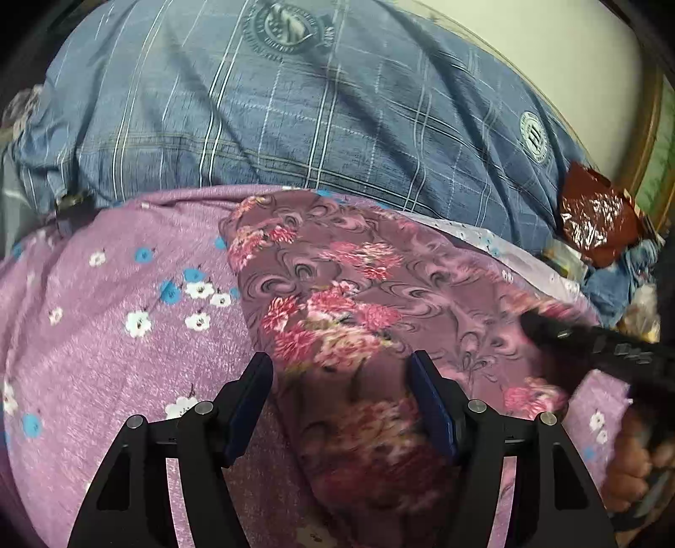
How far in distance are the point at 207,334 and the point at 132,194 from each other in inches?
7.01

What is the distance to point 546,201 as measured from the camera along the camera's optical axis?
0.310m

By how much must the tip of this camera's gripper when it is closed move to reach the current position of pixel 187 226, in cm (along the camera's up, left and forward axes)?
(9.0, 13.6, 6.8)

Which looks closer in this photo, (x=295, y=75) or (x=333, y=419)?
(x=333, y=419)

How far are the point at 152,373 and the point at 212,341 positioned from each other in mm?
45

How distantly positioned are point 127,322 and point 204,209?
0.129m

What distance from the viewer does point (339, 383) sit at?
9.6 centimetres

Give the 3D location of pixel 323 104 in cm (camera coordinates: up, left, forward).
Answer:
(18.2, 1.7, 21.1)

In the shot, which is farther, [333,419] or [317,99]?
[317,99]

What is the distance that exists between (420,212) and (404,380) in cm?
22.5

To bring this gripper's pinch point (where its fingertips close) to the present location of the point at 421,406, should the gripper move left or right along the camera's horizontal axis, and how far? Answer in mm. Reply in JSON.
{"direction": "right", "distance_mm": 31}

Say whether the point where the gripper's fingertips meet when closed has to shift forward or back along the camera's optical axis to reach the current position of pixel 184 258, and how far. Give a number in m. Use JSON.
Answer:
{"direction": "forward", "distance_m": 0.054}

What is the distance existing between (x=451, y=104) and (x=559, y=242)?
13.17 inches

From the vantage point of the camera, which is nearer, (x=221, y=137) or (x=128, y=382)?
(x=128, y=382)

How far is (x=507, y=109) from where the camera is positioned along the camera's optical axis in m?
0.236

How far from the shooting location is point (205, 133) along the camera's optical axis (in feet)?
0.621

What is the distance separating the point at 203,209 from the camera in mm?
211

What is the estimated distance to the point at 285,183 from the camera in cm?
22.8

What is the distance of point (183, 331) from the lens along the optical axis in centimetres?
14.2

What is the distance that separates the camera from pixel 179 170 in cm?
19.4

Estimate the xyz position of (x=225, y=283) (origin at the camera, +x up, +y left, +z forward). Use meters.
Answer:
(0.004, 0.084, 0.179)

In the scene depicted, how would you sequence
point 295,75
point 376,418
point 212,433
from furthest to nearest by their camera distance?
point 295,75 → point 376,418 → point 212,433

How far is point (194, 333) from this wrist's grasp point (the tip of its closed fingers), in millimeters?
92

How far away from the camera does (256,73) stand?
182 mm

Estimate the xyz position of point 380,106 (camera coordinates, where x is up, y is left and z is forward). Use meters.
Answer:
(0.186, -0.042, 0.217)

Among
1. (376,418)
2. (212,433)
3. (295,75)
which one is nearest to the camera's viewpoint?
(212,433)

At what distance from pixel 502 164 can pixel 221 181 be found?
340 mm
